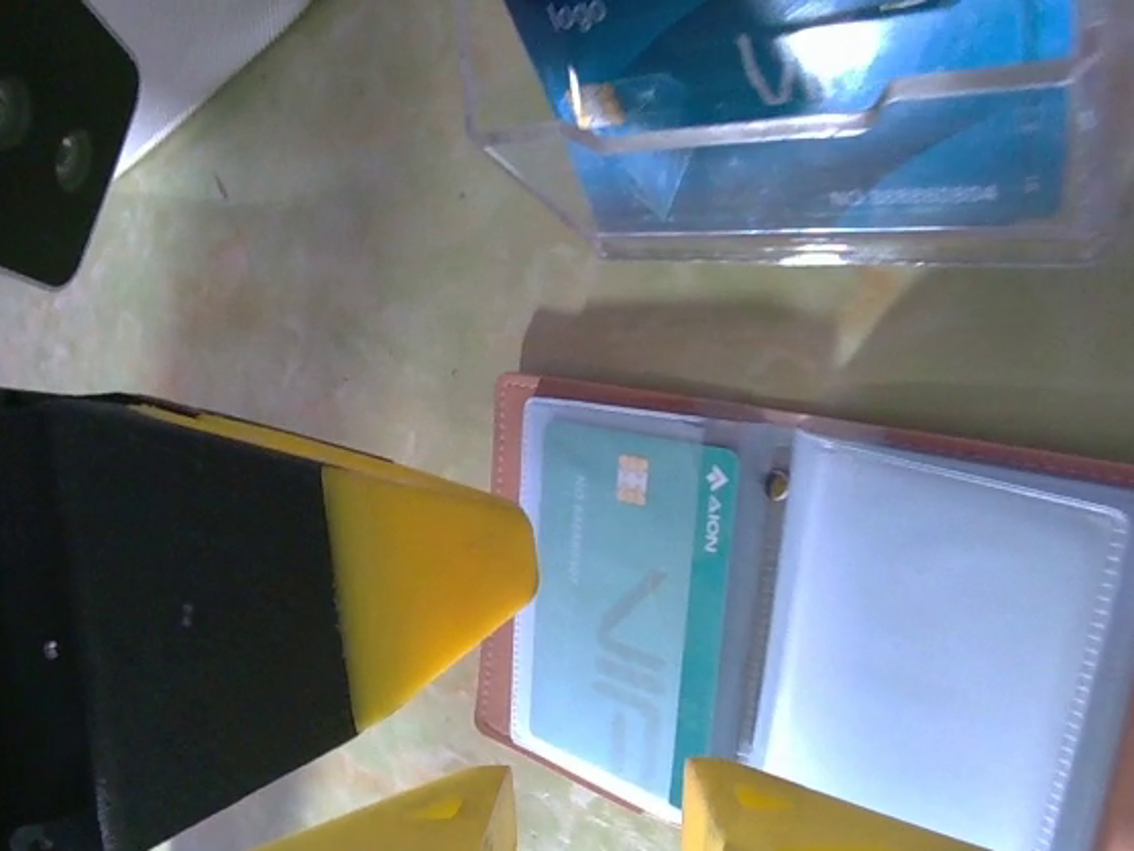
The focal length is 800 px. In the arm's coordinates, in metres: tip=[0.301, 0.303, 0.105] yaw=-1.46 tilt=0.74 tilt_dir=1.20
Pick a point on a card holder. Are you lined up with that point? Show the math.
Card holder: pixel (945, 632)
Spot straight below the gripper: (850, 636)
Gap right in the image: about 0.017 m
Gap up in the image: about 0.003 m
Image right, in the arm's axes = (cos(yaw), sin(yaw)) = (cos(-1.46), sin(-1.46)) = (0.111, -0.994)
Image up, in the arm's axes = (-sin(yaw), cos(yaw)) = (0.994, 0.111)
Move = gap right * image right + gap up * image up = 0.017 * (0.111, -0.994) + 0.003 * (0.994, 0.111) = (0.005, -0.017) m
Target = tip + move = (0.301, 0.303) + (0.005, -0.017) = (0.306, 0.286) m
Distance to move = sqrt(0.005^2 + (-0.017)^2) = 0.018 m
Lined up (within 0.02 m)? 0.018 < 0.02, so yes
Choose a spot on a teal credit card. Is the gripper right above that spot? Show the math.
Teal credit card: pixel (619, 611)
Spot straight below the gripper: (850, 636)
Gap right in the image: about -0.056 m
Gap up in the image: about -0.004 m
Image right, in the arm's axes = (cos(yaw), sin(yaw)) = (cos(-1.46), sin(-1.46)) = (0.111, -0.994)
Image up, in the arm's axes = (-sin(yaw), cos(yaw)) = (0.994, 0.111)
Move = gap right * image right + gap up * image up = -0.056 * (0.111, -0.994) + (-0.004) * (0.994, 0.111) = (-0.010, 0.055) m
Target = tip + move = (0.301, 0.303) + (-0.010, 0.055) = (0.291, 0.358) m
Distance to move = sqrt((-0.010)^2 + 0.055^2) = 0.056 m
Lined up (within 0.02 m)? 0.056 >= 0.02, so no
